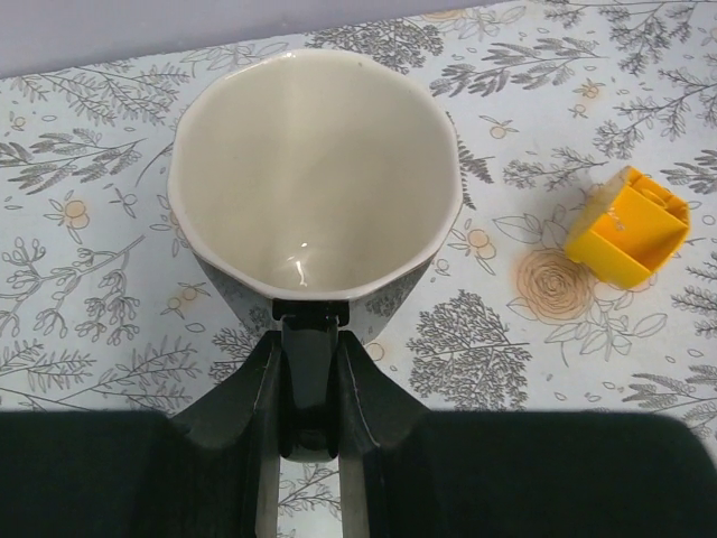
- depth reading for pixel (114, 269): 23.5cm
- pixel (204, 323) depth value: 23.1cm
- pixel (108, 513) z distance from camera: 2.9cm
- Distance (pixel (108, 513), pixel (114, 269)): 23.3cm
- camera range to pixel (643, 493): 3.3cm
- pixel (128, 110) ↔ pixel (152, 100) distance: 1.5cm
